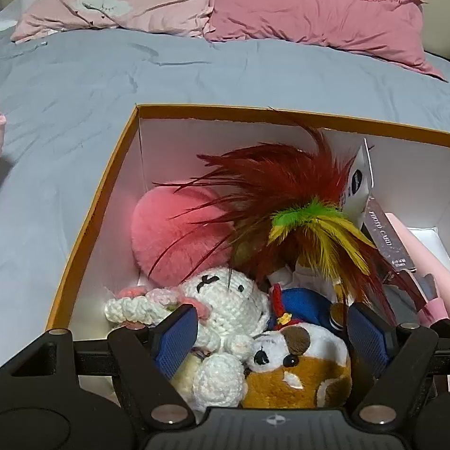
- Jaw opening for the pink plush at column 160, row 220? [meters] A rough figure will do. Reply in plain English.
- A gripper closing on the pink plush at column 160, row 220 needs an opening of about 0.07 m.
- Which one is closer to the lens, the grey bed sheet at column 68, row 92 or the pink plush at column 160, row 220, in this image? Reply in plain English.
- Of the grey bed sheet at column 68, row 92 and the pink plush at column 160, row 220, the one in front from the camera's view is the pink plush.
